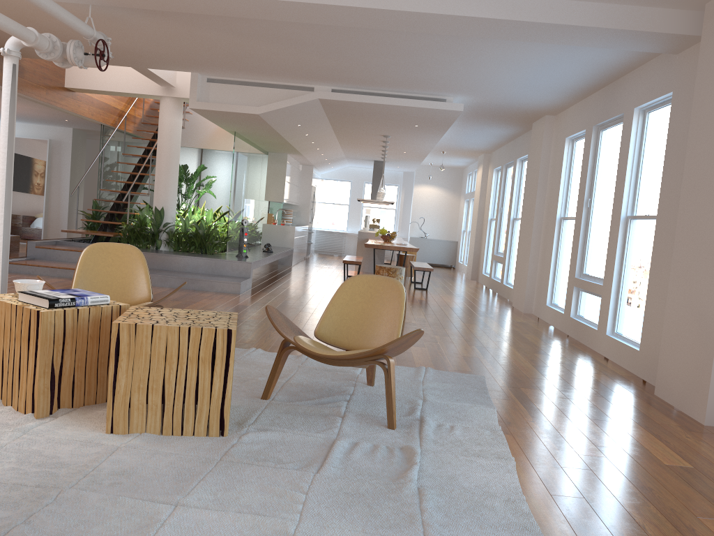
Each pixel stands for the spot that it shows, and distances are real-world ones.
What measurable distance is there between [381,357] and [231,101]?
5.51 meters

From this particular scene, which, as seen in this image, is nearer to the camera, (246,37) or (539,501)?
(539,501)

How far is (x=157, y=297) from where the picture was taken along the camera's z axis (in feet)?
22.8

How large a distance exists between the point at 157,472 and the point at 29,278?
19.9 ft

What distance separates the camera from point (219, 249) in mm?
9447

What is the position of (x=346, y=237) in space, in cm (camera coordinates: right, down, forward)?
(-29, -87, 1774)

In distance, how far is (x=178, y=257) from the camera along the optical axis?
8.40 meters

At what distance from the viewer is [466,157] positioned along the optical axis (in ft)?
46.3

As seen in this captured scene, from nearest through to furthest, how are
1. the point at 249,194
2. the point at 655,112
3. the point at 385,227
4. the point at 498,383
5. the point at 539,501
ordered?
the point at 539,501
the point at 498,383
the point at 655,112
the point at 249,194
the point at 385,227

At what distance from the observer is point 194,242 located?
900cm

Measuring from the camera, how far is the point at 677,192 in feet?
15.6

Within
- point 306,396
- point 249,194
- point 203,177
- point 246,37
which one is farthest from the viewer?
point 203,177

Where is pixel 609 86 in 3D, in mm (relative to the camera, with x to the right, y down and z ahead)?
(2618, -1874, 6404)

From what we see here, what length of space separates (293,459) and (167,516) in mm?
707

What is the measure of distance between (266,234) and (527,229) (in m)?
5.81

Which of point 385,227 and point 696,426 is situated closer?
point 696,426

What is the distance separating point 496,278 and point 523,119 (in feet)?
11.7

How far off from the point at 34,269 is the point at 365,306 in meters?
5.77

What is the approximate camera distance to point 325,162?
49.1 ft

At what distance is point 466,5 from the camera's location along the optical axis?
4.52 m

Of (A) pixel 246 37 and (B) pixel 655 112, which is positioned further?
(A) pixel 246 37

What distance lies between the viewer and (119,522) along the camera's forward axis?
2063mm

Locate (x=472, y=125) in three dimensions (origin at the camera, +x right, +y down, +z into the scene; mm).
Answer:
(1823, -2242, 9770)
